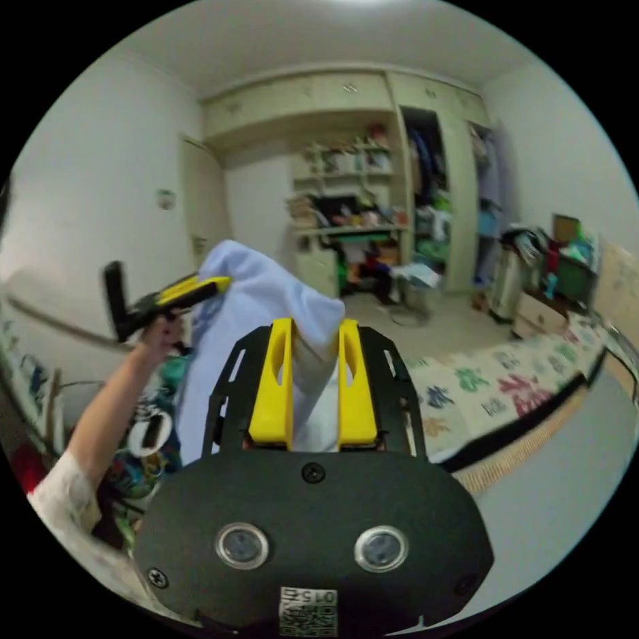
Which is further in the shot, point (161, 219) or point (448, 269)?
point (448, 269)

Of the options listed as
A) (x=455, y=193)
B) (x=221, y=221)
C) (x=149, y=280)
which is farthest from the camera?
(x=221, y=221)

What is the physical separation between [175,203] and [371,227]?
2835 mm

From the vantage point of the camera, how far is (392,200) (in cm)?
301.9

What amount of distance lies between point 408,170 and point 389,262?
5.153 feet

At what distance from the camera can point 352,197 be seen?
2.875m

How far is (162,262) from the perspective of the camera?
5.572 ft

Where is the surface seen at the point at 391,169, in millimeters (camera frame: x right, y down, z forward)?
(1292, -2682, 2725)

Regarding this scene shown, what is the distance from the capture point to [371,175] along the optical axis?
2.951 metres

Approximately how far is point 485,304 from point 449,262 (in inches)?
37.60

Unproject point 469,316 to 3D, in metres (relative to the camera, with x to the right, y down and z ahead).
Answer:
(2.448, -0.066, 2.601)

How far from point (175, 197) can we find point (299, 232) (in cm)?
186.8

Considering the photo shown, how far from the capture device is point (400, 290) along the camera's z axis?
2987mm

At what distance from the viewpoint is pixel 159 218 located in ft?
5.202

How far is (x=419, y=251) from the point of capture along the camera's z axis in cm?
292.4

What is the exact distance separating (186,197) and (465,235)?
434.3cm

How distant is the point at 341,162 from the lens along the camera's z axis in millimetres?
2744

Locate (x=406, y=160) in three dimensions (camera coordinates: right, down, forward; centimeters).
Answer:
(136.3, -245.0, 223.2)

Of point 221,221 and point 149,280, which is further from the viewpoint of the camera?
point 221,221

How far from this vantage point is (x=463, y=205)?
2.319 meters

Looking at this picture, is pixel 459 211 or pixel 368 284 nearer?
pixel 459 211

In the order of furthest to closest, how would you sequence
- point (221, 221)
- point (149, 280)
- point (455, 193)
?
point (221, 221)
point (455, 193)
point (149, 280)

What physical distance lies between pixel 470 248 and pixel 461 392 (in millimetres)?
3199
